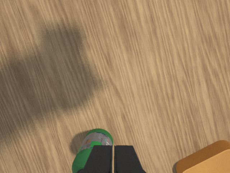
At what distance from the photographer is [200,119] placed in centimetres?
32.7

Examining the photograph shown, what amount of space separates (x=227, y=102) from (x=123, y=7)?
21.1 cm

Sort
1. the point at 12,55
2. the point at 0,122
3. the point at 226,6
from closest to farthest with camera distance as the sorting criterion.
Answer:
1. the point at 226,6
2. the point at 12,55
3. the point at 0,122

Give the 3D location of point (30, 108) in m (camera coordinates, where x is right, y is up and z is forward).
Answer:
(-0.138, -0.035, 0.344)

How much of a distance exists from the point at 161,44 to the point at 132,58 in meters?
0.047

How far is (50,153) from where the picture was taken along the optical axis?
0.356 m

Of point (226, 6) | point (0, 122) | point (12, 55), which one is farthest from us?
point (0, 122)

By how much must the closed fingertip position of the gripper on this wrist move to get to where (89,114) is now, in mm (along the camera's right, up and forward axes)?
(-41, -12, 239)

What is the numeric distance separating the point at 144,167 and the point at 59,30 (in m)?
0.258

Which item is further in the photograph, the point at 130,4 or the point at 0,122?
the point at 0,122

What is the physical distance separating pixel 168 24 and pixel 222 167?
239mm

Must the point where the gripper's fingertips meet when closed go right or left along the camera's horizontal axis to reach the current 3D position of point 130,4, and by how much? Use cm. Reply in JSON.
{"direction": "right", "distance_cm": 2.3}

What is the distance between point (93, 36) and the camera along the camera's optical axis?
0.315m

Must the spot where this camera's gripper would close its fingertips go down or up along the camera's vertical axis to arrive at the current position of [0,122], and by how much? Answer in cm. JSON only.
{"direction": "down", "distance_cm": 2.7}

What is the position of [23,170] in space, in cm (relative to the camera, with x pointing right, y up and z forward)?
(-15.8, -14.6, 36.6)

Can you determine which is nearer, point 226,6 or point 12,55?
point 226,6

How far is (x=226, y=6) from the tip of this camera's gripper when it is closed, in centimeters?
29.0

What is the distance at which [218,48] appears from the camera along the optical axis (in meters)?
0.306

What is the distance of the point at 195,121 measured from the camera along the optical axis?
0.328 meters

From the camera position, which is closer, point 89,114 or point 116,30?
point 116,30

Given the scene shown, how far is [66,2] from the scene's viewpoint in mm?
309

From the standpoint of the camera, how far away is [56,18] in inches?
12.37

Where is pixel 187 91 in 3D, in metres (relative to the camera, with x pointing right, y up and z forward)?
(0.109, -0.008, 0.321)

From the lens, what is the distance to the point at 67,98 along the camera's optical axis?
1.103 feet

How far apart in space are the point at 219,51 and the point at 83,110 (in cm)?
22.4

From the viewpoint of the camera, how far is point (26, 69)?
332 mm

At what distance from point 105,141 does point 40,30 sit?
192 mm
